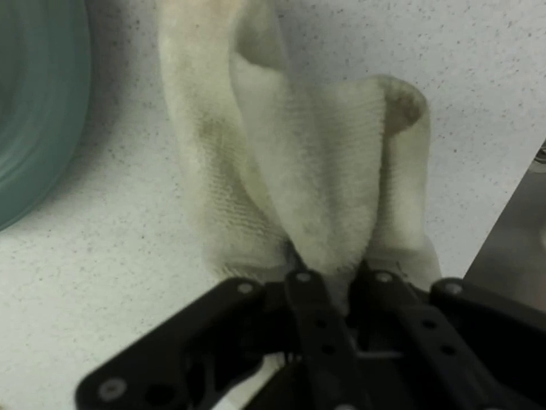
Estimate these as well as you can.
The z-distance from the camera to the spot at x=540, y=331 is 10.6 cm.
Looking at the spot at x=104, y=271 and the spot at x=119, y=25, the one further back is the spot at x=104, y=271.
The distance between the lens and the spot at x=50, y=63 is 20.0 cm.
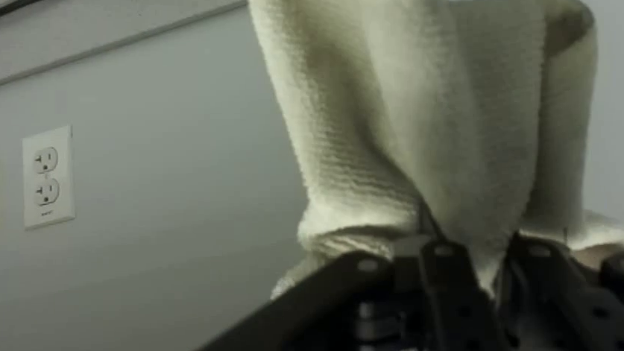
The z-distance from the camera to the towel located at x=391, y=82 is 14.1 cm.
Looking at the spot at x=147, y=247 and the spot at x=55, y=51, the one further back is the spot at x=55, y=51.
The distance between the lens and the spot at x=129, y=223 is 59.4 cm.
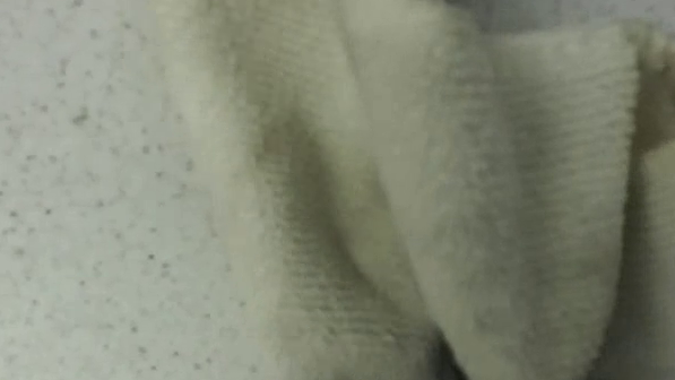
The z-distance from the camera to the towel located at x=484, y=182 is 14.1 cm.
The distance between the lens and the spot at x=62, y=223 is 19.4 cm.
